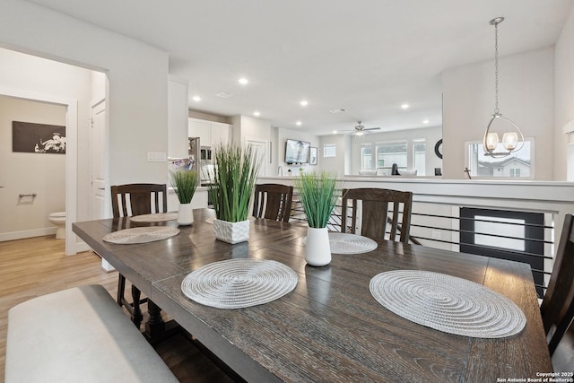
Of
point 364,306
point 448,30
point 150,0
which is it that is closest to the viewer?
point 364,306

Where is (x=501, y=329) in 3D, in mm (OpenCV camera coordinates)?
(448, 288, 548)

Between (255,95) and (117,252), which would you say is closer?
(117,252)

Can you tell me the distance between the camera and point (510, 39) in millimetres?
2900

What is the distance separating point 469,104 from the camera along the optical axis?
3.59 meters

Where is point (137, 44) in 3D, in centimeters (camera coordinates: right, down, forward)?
(-167, -165, 294)

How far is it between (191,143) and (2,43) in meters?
2.73

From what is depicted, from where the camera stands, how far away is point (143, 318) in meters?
1.83

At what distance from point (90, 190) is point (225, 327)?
3.98 m

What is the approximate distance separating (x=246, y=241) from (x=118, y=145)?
238 cm

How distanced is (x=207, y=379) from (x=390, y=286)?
1.18 m

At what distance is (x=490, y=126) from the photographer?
3.43m

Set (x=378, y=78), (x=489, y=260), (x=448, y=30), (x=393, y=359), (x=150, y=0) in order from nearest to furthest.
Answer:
1. (x=393, y=359)
2. (x=489, y=260)
3. (x=150, y=0)
4. (x=448, y=30)
5. (x=378, y=78)

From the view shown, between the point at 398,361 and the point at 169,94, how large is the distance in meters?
3.89

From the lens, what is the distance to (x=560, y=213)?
1556 millimetres

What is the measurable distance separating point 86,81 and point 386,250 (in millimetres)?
4367

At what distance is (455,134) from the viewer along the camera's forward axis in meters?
3.72

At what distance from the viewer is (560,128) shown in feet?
9.48

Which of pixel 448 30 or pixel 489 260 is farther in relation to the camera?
pixel 448 30

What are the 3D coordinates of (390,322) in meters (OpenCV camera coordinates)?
(0.23, 0.29, 0.58)

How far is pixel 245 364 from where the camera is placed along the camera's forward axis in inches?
19.0

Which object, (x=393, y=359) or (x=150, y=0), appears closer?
(x=393, y=359)

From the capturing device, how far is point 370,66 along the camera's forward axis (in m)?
3.65
